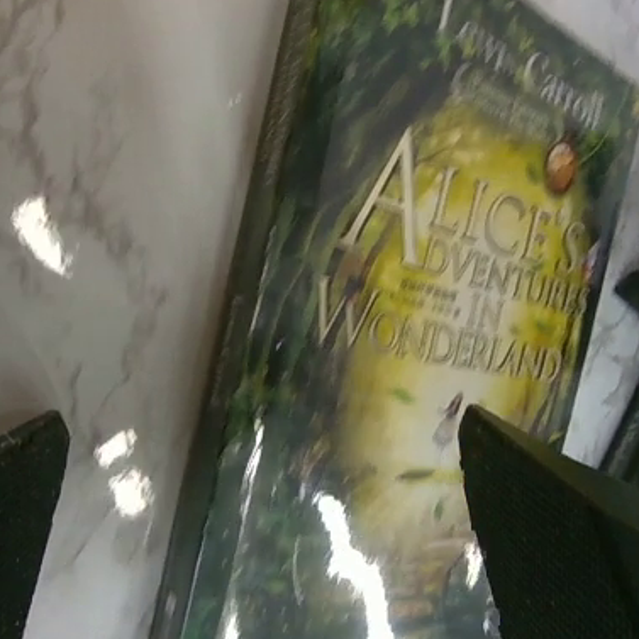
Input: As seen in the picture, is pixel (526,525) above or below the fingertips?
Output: below
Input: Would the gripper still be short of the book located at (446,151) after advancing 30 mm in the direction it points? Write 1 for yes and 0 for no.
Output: 1
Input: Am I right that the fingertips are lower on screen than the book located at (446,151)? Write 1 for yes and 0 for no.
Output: 1
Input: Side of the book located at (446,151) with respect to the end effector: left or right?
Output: right
